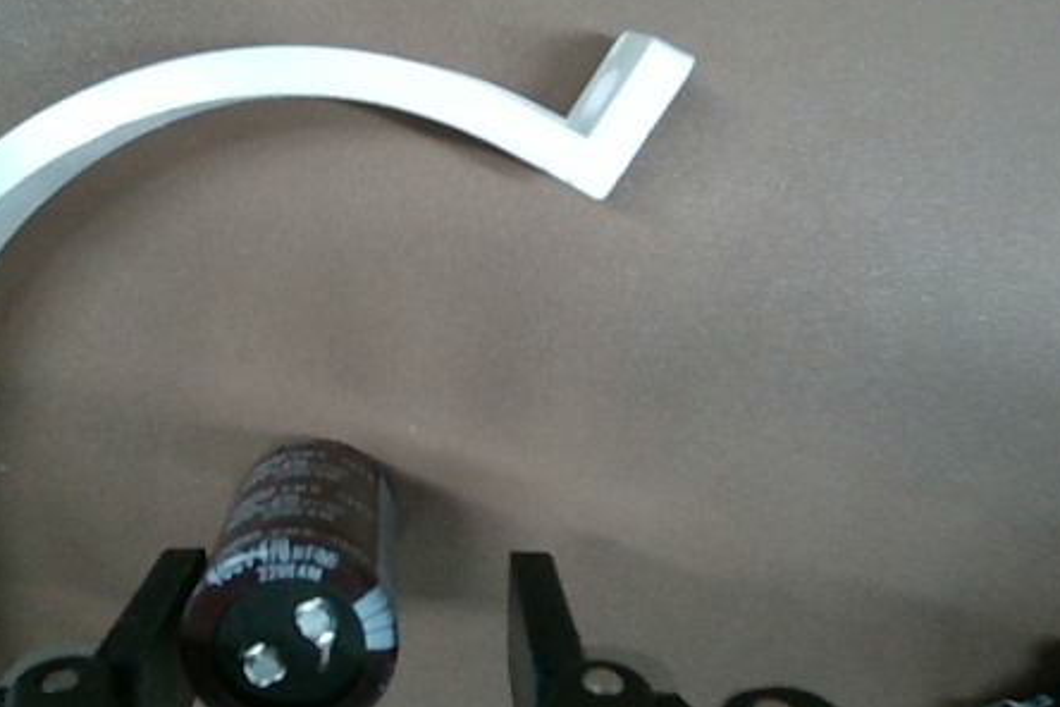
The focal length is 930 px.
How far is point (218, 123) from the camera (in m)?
0.156
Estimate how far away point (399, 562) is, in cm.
17.0
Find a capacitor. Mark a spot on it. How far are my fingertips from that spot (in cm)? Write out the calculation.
Where the fingertips would meet: pixel (355, 632), depth ≈ 16.4 cm
Capacitor: pixel (292, 648), depth ≈ 12.4 cm
Forward = object depth - fingertip depth = 12.4 - 16.4 = -4.0 cm
Right of the fingertips ≈ -0.6 cm
Down from the fingertips ≈ -1.3 cm
Total distance = √(forward² + right² + down²) = √((-4.0)² + (-0.6)² + (-1.3)²) = 4.2 cm
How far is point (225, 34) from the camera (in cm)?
15.4
